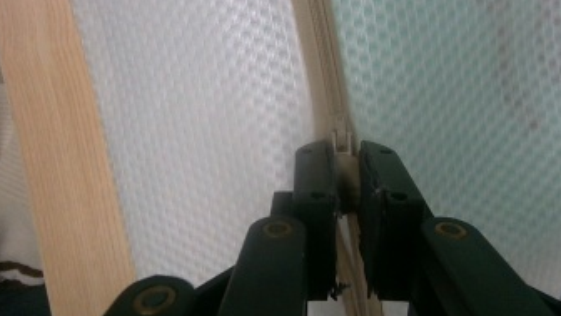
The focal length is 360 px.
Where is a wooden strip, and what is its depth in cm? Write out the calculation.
Position in the image: (54, 124)
Endpoints: (24, 157), (104, 141)
Span in pixels = sqrt((104 - 24)**2 + (157 - 141)**2) = 82 px
True span ~ 3.7 cm
Depth = focal length * true span / span in pixels = 360 * 3.7 / 82 = 16.2 cm
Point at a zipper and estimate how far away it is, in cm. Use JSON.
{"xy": [316, 39], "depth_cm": 11.4}
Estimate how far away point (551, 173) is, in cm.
13.5
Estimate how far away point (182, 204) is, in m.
0.15
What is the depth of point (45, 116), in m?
0.15
